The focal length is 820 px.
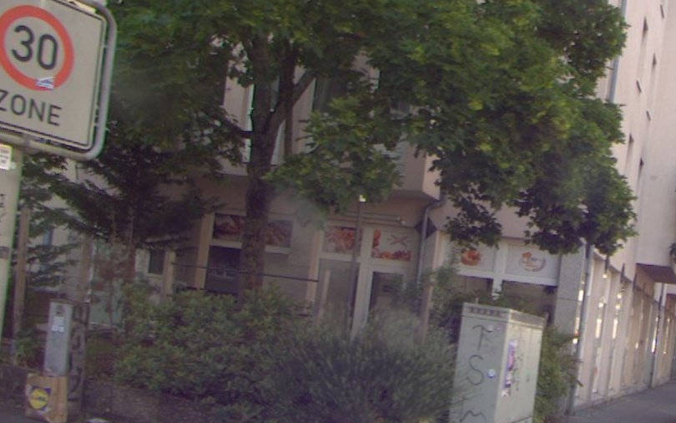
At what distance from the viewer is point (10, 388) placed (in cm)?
955

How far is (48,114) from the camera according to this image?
18.7 feet

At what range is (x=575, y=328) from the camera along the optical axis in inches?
596

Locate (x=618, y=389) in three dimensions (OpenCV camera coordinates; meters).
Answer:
(7.84, 4.73, 21.88)

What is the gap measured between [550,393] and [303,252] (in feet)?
24.0

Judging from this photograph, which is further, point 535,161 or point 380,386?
point 535,161

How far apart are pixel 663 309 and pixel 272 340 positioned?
27.6 meters

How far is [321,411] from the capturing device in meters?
7.20

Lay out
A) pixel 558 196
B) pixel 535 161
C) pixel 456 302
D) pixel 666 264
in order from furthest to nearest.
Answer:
pixel 666 264, pixel 456 302, pixel 558 196, pixel 535 161

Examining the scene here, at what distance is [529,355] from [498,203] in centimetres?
223

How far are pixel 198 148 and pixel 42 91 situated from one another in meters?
9.86

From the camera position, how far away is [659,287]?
29.3m

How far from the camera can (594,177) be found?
1038cm

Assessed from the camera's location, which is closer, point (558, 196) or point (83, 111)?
point (83, 111)

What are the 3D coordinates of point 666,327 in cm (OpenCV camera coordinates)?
(1449, 476, 3452)

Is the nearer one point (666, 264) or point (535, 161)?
point (535, 161)

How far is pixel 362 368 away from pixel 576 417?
33.2 ft

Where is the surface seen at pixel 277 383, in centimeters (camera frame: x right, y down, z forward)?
(-52, 146, 738)

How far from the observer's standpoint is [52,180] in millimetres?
11508

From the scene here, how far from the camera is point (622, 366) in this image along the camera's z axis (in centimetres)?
2196

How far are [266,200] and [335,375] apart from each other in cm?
480

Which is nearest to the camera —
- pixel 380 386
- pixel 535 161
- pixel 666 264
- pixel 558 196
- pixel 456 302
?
pixel 380 386

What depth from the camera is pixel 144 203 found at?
17.9 meters
